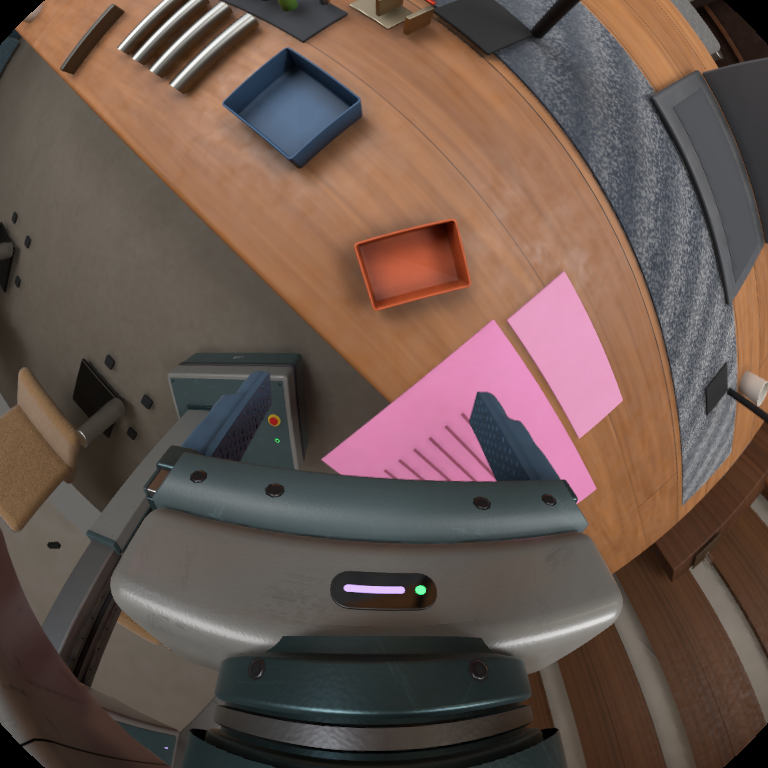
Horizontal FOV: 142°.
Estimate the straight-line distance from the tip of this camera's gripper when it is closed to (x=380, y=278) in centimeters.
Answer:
29.2

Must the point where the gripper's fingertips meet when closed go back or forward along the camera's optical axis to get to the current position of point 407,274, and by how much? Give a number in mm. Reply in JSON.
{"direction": "forward", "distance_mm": 247}

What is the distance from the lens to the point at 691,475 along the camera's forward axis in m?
0.65

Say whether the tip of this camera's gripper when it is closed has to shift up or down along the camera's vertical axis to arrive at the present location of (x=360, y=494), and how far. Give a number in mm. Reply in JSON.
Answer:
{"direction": "down", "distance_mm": 19}

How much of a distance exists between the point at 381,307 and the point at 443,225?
0.15m

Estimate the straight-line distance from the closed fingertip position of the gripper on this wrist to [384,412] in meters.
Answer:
0.34

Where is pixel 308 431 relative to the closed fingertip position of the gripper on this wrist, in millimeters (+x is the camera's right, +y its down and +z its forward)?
(-345, 213, 1231)

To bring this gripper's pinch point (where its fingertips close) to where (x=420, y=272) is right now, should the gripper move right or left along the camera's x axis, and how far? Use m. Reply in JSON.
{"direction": "right", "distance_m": 0.057}

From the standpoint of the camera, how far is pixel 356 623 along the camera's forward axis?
0.131 feet

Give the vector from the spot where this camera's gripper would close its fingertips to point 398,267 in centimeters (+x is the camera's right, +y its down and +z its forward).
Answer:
(2.6, -16.8, 24.2)

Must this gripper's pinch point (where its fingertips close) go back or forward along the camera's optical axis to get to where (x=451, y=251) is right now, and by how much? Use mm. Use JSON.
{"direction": "forward", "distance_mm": 232}

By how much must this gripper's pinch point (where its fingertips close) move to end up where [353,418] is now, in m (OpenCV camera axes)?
(-0.131, 0.147, 1.206)

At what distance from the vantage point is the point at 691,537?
126.2cm

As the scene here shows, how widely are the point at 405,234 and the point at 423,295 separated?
0.09m

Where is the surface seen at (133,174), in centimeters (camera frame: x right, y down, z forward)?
(-112.7, -94.3, 82.9)

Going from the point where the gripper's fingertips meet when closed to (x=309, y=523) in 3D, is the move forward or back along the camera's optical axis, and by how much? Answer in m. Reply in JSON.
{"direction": "back", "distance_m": 0.104}

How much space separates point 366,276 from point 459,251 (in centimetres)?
12.5

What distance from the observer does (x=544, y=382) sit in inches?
19.30

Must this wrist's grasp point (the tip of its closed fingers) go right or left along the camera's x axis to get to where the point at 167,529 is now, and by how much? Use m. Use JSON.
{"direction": "left", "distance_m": 0.039}

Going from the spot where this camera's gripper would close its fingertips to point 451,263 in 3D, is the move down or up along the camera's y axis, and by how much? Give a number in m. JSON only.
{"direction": "up", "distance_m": 0.177}
